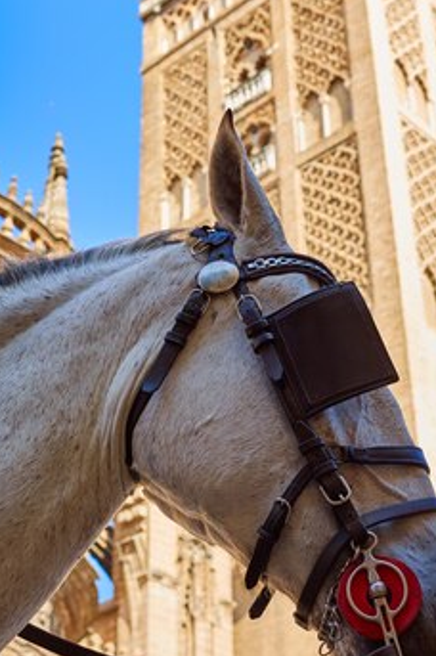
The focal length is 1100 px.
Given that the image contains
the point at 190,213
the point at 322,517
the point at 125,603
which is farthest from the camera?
the point at 190,213

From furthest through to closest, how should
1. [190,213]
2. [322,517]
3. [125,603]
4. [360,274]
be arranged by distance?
[190,213] → [360,274] → [125,603] → [322,517]

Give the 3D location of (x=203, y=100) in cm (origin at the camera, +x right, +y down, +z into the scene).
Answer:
(-31, -480, 2297)

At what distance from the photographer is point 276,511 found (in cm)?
192

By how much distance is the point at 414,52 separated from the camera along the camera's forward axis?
822 inches

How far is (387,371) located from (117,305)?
575mm

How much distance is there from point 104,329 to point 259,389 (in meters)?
0.39

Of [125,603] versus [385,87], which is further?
[385,87]

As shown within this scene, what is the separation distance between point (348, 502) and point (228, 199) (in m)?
0.78

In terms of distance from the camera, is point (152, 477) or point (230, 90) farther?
point (230, 90)

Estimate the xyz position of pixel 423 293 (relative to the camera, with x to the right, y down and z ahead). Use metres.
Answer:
(3.29, -0.54, 17.52)

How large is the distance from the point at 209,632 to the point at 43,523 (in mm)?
12774

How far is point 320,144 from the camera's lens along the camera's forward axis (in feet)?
65.3

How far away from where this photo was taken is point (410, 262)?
57.0 feet

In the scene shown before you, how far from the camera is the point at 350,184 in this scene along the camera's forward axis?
18.8 meters

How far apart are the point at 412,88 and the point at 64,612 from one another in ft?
39.0

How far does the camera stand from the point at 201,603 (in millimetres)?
14547

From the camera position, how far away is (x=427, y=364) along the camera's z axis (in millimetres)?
16463

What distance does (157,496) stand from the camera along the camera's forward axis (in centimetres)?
220

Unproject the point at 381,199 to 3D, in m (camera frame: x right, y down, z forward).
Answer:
(2.70, -2.11, 17.98)

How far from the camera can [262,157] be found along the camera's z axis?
21018mm

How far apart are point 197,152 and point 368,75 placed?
4.50 m

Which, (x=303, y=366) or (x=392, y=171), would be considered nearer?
(x=303, y=366)
